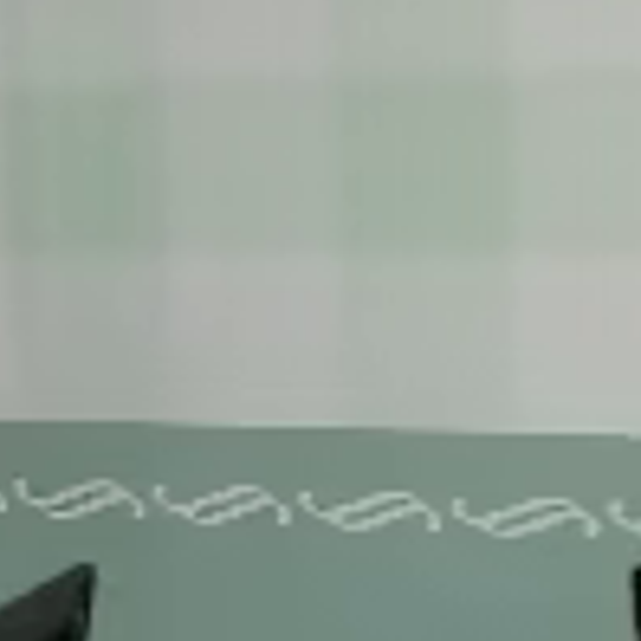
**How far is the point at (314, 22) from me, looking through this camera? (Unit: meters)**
0.340

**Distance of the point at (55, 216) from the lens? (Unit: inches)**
14.1

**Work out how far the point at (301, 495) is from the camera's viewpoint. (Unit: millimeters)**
354

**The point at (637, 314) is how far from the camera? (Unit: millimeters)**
332

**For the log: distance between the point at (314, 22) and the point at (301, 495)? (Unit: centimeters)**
11.1

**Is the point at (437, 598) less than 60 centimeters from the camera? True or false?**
true

